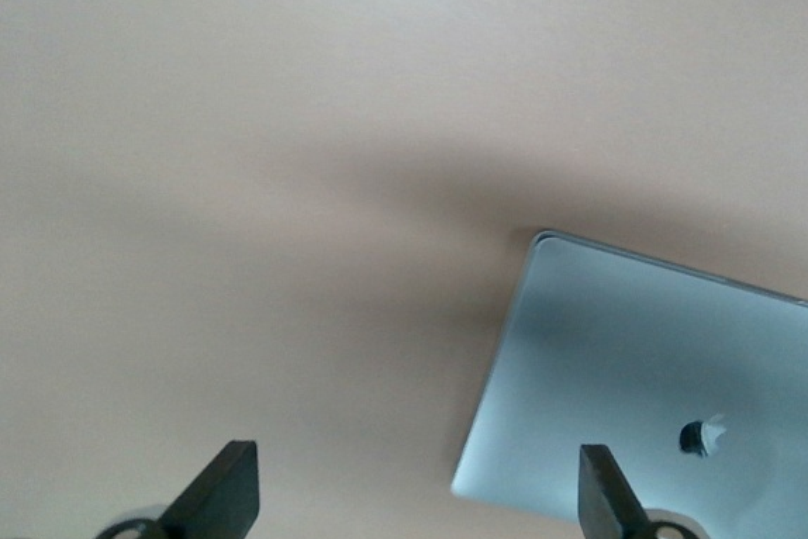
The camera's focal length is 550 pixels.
Query: Give the pixel coordinates of the laptop.
Result: x=690, y=397
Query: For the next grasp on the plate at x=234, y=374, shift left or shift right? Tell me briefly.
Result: This photo doesn't show any plate.
